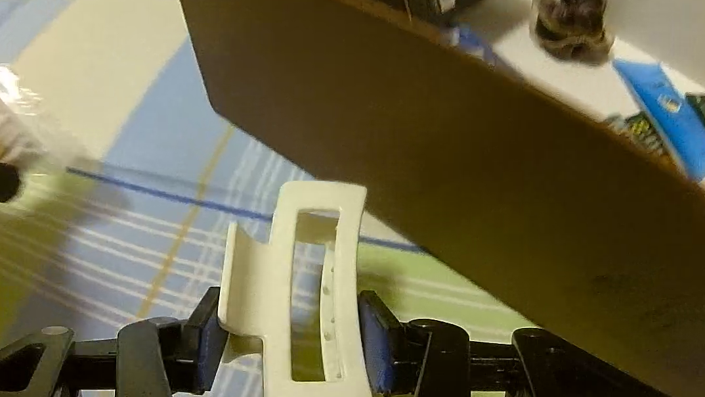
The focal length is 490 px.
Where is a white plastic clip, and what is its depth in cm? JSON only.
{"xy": [258, 273], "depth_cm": 14.2}
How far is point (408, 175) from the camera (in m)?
0.194
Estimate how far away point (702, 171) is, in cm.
20.4
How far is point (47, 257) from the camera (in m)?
0.244
